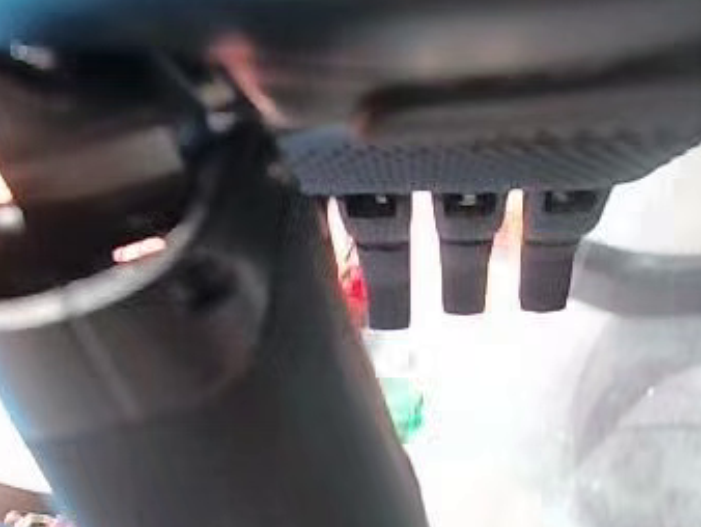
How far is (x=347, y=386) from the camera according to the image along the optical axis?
0.220 ft

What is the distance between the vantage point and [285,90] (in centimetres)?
5.7

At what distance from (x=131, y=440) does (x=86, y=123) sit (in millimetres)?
27

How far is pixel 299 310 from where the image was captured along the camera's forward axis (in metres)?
0.06

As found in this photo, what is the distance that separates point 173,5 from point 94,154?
1.3 centimetres

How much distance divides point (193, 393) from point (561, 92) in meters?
0.04

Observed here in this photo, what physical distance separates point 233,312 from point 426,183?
1.14 inches

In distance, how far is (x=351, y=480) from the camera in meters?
0.07

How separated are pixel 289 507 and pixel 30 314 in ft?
0.10

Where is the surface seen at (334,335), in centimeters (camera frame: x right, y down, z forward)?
(-0.2, 0.7, 6.6)

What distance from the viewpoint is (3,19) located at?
53 mm

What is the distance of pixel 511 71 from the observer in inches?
2.13

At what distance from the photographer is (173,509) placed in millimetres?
61

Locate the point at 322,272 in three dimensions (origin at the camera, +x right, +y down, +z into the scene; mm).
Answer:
(-3, 1, 66)

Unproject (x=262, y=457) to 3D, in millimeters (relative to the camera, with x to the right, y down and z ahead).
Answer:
(-9, 19, 61)

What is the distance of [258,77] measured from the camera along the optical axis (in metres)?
0.06

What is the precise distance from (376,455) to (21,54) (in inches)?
1.97

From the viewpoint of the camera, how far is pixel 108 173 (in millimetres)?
56
